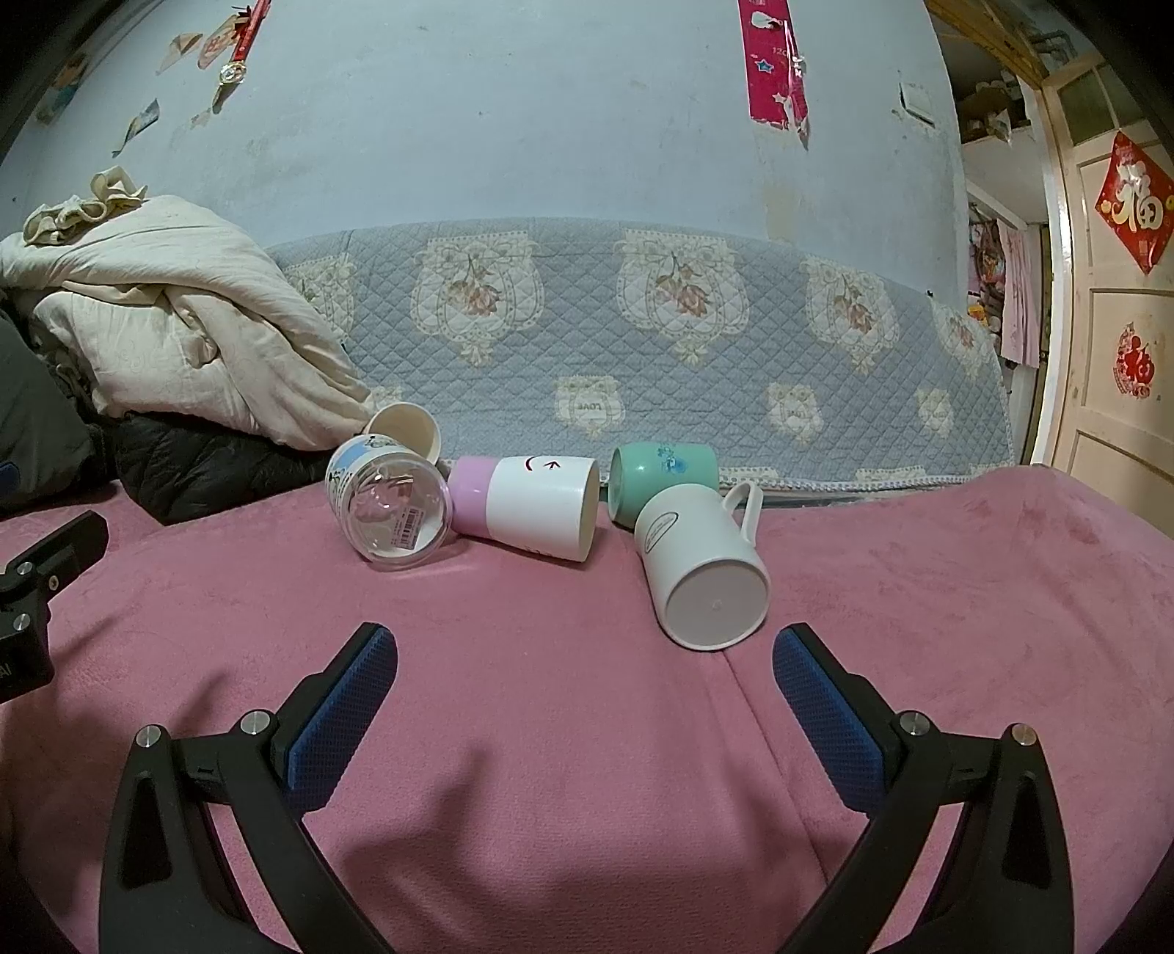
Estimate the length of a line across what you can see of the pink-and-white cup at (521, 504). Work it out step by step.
Physical size ≈ 6.6 cm
Edge pixels: (515, 547), (528, 457)
Size in the image = √((528 − 515)² + (547 − 457)²) = 91 px
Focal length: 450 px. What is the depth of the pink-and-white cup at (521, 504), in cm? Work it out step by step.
Distance from the camera = focal length × physical size / size in the image = 450 × 6.6 / 91 = 32.6 cm
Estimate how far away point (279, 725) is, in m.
0.062
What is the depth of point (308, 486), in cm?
40.4
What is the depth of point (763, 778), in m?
0.167
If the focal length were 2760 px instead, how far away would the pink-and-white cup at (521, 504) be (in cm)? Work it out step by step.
Distance from the camera = focal length × physical size / size in the image = 2760 × 6.6 / 91 = 200.2 cm
